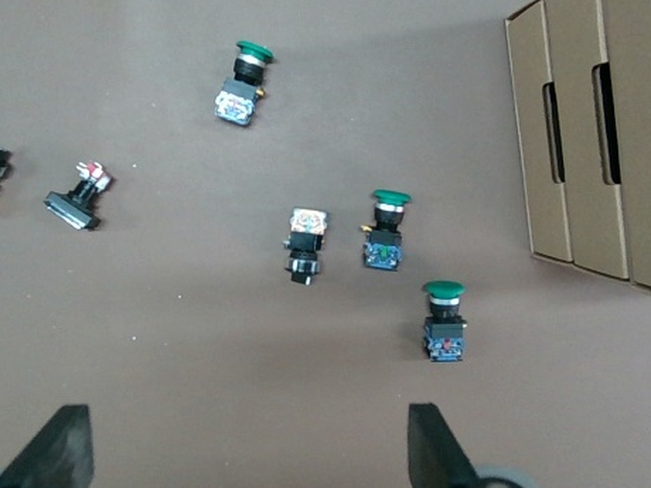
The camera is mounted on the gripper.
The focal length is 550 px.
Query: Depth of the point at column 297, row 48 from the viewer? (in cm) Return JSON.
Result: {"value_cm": 55.1}
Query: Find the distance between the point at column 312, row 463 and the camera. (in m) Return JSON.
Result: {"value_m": 0.601}
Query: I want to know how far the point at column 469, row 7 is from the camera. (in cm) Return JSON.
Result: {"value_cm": 55.6}
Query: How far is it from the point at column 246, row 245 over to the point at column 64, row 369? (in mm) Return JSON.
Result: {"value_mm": 241}
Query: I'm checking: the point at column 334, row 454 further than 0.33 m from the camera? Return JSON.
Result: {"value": true}
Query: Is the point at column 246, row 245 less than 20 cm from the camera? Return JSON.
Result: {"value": false}
